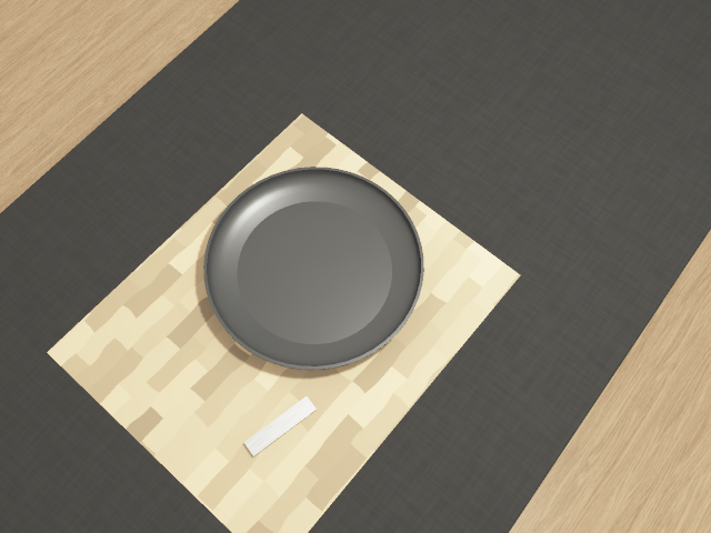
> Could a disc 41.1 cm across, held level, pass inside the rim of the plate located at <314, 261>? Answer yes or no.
no
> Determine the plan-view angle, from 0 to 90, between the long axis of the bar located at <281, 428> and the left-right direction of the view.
about 38 degrees
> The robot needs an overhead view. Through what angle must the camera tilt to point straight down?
about 23 degrees
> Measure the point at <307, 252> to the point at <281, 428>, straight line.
about 22.4 cm
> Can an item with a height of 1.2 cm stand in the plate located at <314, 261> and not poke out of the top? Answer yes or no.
yes
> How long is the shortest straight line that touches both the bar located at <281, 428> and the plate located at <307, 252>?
about 3.2 cm
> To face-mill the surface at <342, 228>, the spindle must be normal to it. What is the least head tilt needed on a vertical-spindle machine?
about 0 degrees
